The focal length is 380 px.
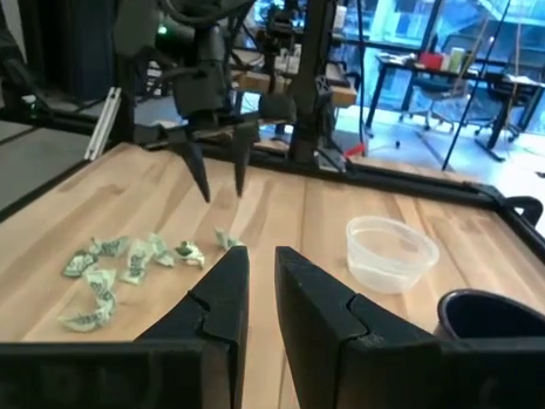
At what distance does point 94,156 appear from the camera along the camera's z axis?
64.4 cm

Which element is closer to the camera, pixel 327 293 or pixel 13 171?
pixel 327 293

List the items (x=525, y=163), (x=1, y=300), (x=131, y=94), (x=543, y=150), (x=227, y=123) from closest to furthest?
1. (x=1, y=300)
2. (x=227, y=123)
3. (x=131, y=94)
4. (x=525, y=163)
5. (x=543, y=150)

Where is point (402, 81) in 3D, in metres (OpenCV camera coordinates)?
(1.371, -1.310, 4.192)

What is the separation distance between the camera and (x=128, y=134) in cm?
73.6

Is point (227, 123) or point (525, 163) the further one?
point (525, 163)

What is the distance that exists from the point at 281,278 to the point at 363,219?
418 mm

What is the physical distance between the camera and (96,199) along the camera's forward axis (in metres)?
0.524

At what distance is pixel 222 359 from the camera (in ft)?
0.158

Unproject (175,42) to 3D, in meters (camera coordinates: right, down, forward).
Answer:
(-0.100, -0.167, 0.383)

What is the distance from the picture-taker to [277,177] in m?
0.711

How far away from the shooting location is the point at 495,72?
12.976 ft

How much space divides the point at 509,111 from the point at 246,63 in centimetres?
326.7

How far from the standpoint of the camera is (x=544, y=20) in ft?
12.446

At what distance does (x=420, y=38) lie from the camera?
13.152 ft

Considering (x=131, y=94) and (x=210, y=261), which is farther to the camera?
(x=131, y=94)

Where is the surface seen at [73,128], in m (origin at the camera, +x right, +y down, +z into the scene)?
(-0.406, -0.155, 0.737)

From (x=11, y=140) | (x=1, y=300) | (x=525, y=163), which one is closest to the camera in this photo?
(x=1, y=300)

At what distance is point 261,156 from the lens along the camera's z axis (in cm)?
73.9

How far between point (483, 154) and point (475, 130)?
0.351 meters

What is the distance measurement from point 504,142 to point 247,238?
4581 mm

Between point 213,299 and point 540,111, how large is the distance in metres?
4.997

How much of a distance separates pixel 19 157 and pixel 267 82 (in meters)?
1.926
